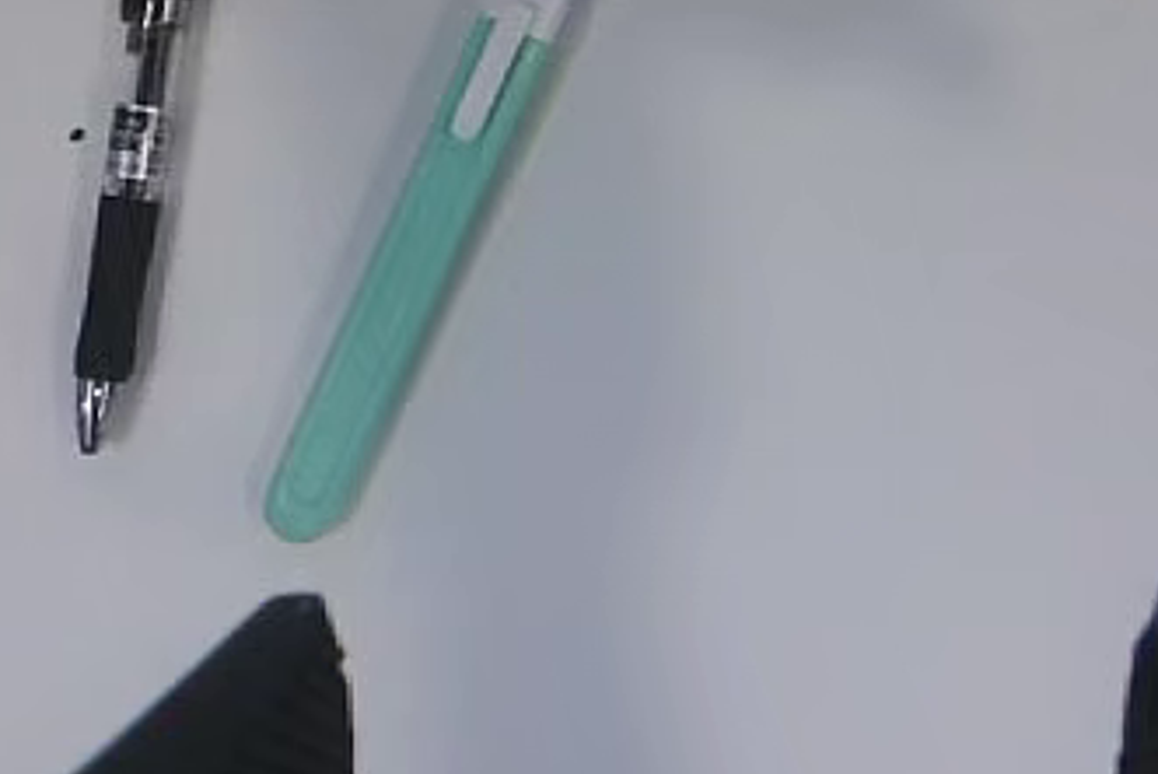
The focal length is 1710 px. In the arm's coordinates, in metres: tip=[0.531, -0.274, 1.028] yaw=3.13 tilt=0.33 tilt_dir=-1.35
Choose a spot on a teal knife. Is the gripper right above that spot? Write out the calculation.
Teal knife: at (425, 306)
Spot straight below the gripper: (790, 283)
Offset right in the picture ≈ -0.075 m
Offset up in the picture ≈ -0.004 m
Picture right, in the arm's axes = (cos(yaw), sin(yaw)) = (cos(3.13), sin(3.13)) = (-1.000, 0.012)
Picture up, in the arm's axes = (-sin(yaw), cos(yaw)) = (-0.012, -1.000)
Move = offset right * picture right + offset up * picture up = -0.075 * (-1.000, 0.012) + (-0.004) * (-0.012, -1.000) = (0.075, 0.003) m
Target = tip + move = (0.531, -0.274) + (0.075, 0.003) = (0.606, -0.271) m
Length of the move = sqrt(0.075^2 + 0.003^2) = 0.075 m
Lined up (within 0.02 m)? 0.075 >= 0.02, so no
